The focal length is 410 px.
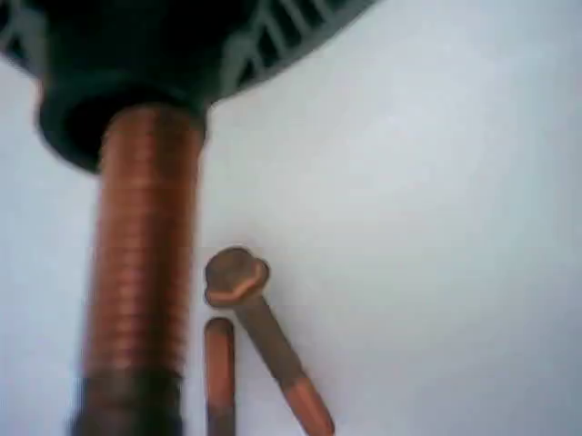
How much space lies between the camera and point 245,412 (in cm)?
21.1

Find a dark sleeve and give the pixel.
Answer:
(68,127)

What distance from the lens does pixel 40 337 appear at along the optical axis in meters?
0.214

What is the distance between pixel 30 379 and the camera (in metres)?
0.203

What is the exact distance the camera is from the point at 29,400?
0.198 m
